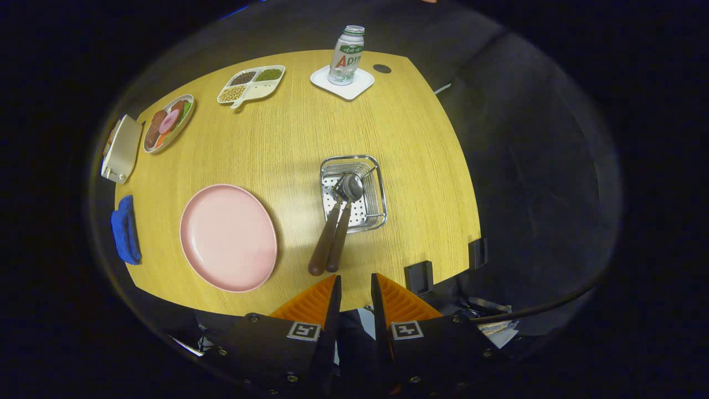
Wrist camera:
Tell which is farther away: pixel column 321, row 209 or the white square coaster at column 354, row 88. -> The white square coaster at column 354, row 88
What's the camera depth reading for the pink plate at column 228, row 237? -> 241 millimetres
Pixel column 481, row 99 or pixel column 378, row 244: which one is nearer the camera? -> Pixel column 378, row 244
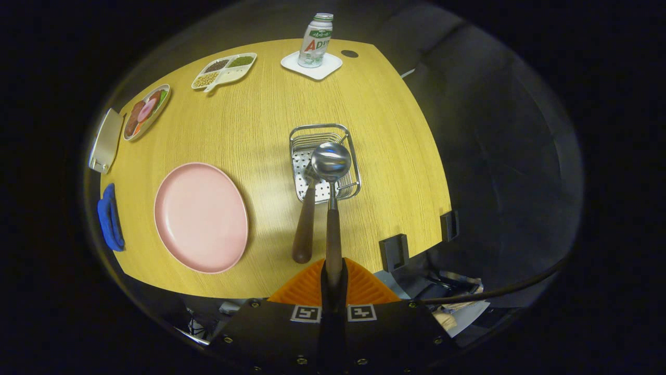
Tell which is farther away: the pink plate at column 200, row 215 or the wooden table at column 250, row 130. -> The wooden table
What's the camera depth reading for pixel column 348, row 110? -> 318 millimetres
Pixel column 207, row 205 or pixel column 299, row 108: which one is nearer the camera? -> Pixel column 207, row 205
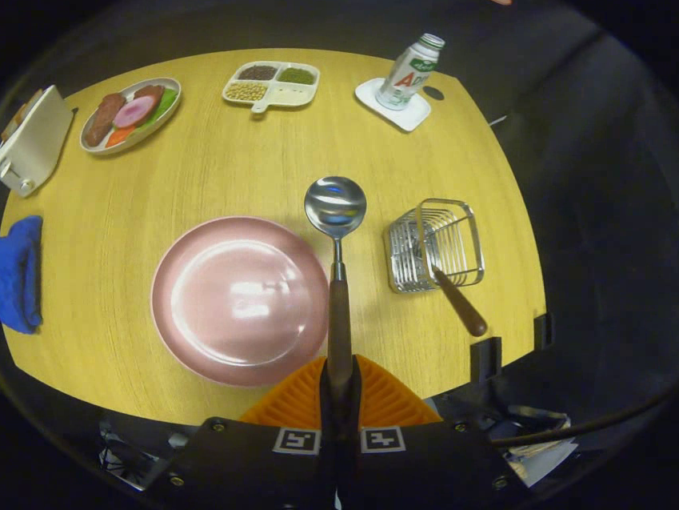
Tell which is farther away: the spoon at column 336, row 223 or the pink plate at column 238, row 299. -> The pink plate
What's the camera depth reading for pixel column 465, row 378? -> 320 millimetres
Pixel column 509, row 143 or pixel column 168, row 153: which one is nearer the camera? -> Pixel column 168, row 153
